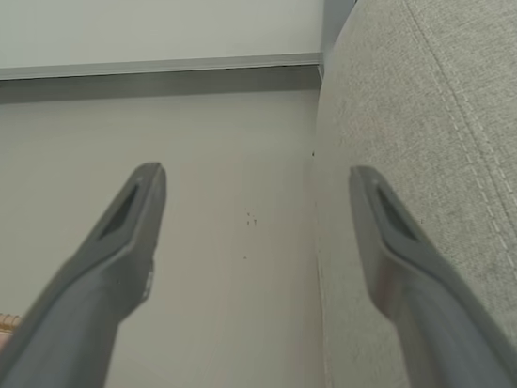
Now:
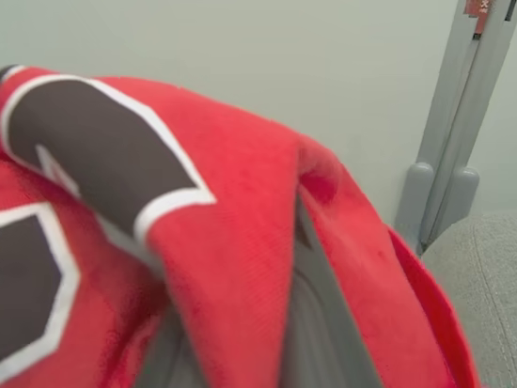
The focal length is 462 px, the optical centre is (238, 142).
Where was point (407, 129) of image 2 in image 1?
out of view
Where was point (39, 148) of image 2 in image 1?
moved
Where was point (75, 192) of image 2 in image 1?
moved
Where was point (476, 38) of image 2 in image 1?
out of view
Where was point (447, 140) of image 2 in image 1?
out of view
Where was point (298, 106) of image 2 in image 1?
out of view
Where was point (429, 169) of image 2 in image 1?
out of view
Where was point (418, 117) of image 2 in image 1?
out of view
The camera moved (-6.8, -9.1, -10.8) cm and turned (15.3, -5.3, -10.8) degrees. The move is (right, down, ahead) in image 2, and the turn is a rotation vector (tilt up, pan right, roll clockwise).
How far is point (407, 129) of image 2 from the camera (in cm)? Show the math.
In image 1: out of view, so can't triangulate
Estimated depth ≈ 70.0 cm
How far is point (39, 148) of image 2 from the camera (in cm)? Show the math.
In image 1: it moved, so can't triangulate
Estimated depth ≈ 8.0 cm
